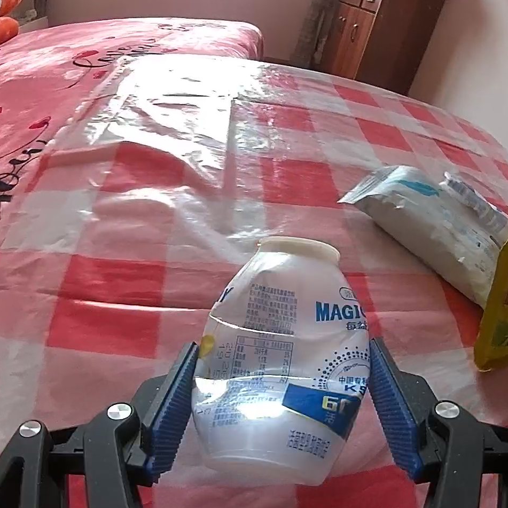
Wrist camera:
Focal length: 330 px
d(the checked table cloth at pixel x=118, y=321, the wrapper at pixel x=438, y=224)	20 cm
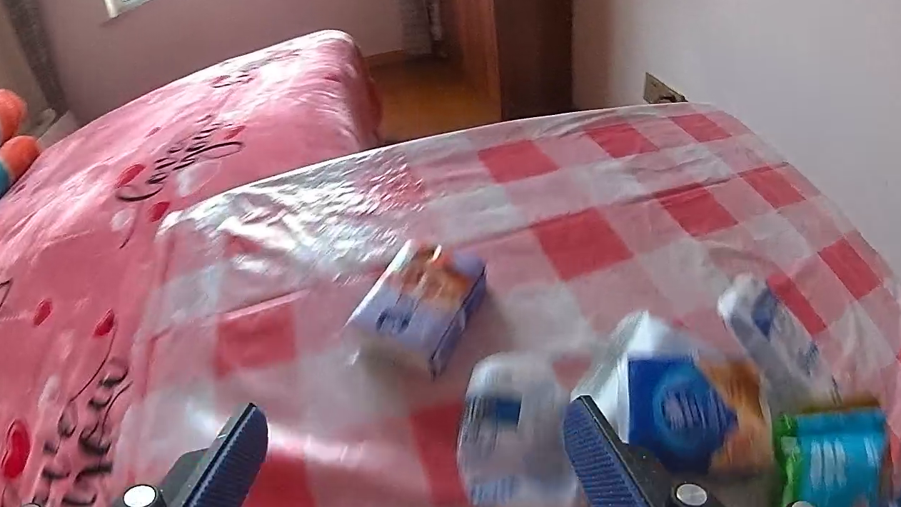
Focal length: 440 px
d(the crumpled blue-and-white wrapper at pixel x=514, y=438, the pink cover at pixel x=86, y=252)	76 cm
